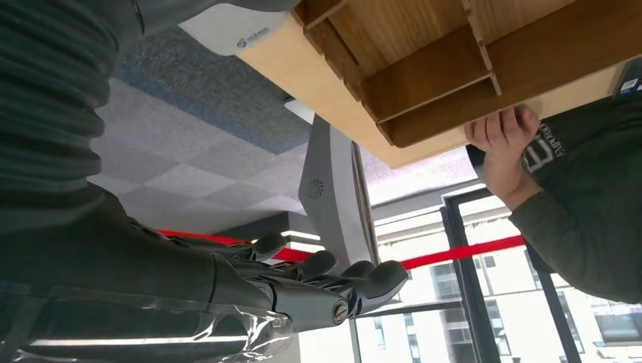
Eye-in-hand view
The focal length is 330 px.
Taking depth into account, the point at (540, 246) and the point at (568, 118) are 33.7 cm apart.
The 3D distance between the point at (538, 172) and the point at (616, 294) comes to 31.4 cm.
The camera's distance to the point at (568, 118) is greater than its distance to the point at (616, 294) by 13.5 cm.
